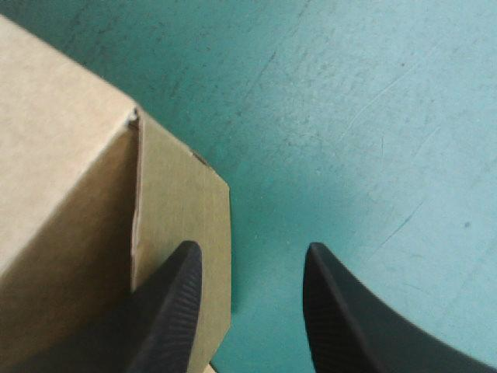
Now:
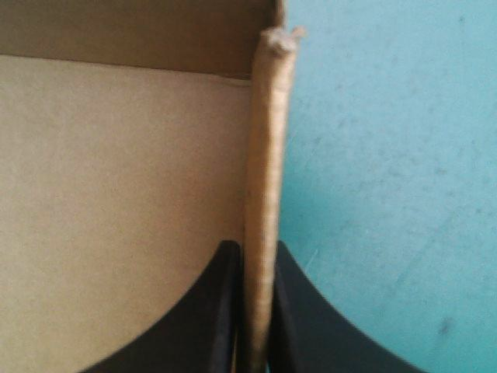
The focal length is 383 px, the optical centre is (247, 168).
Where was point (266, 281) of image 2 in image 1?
moved
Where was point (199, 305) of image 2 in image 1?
on the gripper
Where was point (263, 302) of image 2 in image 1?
moved
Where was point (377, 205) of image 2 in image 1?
[490, 103]
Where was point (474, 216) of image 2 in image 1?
out of view
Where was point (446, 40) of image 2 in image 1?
out of view
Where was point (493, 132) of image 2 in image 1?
out of view
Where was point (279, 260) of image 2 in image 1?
on the gripper
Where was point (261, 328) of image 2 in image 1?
moved
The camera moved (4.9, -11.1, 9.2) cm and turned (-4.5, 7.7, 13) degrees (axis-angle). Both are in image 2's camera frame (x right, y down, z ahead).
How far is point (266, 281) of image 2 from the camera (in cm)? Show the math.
Same point in image 1: it moved, so can't triangulate
Depth ≈ 8.9 cm
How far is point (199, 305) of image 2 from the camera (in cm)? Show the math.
Same point in image 1: it moves with the camera, so can't triangulate
Depth ≈ 8.2 cm
